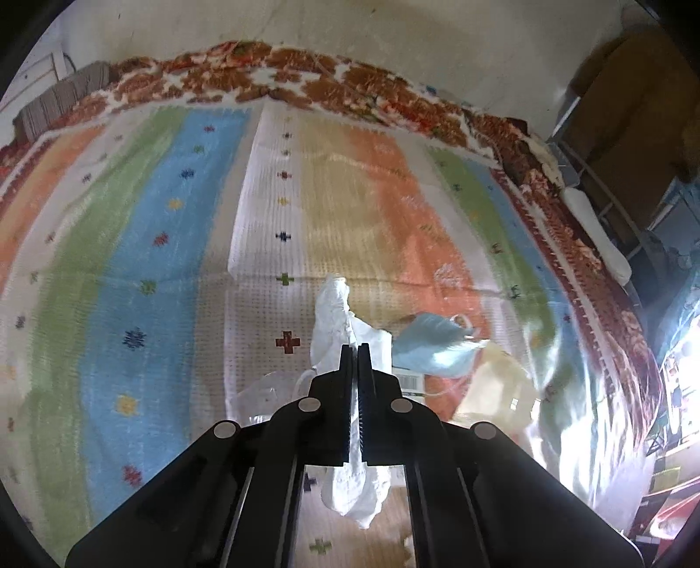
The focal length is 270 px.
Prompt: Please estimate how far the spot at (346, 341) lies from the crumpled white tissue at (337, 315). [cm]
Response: 1.8cm

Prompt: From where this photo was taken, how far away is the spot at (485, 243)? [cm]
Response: 40.1cm

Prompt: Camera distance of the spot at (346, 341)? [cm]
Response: 13.9cm

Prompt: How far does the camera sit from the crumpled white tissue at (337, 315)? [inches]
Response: 6.0in

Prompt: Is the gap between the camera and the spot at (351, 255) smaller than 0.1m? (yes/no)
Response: no

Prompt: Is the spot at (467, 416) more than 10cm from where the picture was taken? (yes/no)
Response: yes

